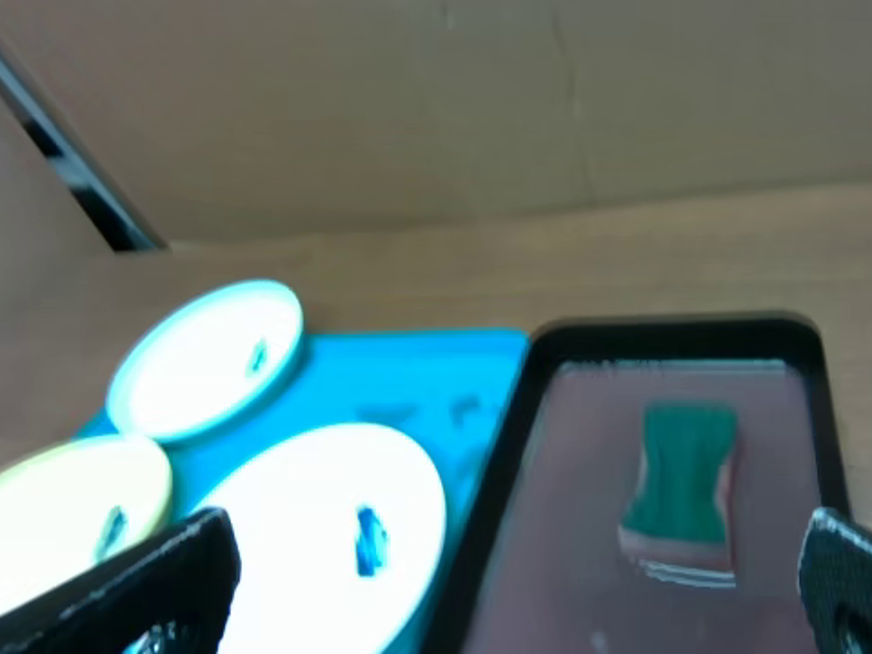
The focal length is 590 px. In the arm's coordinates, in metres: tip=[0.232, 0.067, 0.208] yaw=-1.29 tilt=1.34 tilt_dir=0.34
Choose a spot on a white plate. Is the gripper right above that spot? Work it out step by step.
White plate: pixel (322, 527)
Spot straight below the gripper: below the image
Gap right in the image ≈ -0.183 m
Gap up in the image ≈ 0.162 m
Image right, in the arm's axes = (cos(yaw), sin(yaw)) = (cos(-1.29), sin(-1.29)) = (0.277, -0.961)
Image up, in the arm's axes = (-sin(yaw), cos(yaw)) = (0.961, 0.277)
Move = gap right × image right + gap up × image up = -0.183 × (0.277, -0.961) + 0.162 × (0.961, 0.277) = (0.105, 0.221) m
Target = tip + move = (0.232, 0.067) + (0.105, 0.221) = (0.337, 0.288) m
Length of the move = √(0.105² + 0.221²) = 0.245 m
Lined up (within 0.02 m)? 0.245 ≥ 0.02, so no
